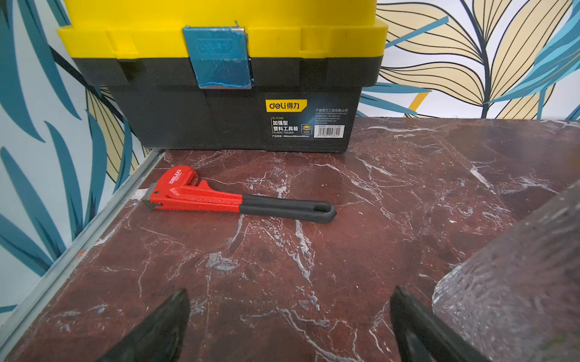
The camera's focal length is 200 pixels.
Input: Operator check: the wrench near <194, 197> left or right of TCP?
Output: Left
Input: Is the gripper going to be short of the wrench near <194, 197> even after moving 24 cm in the direction it points? Reply YES or NO.
Output: NO
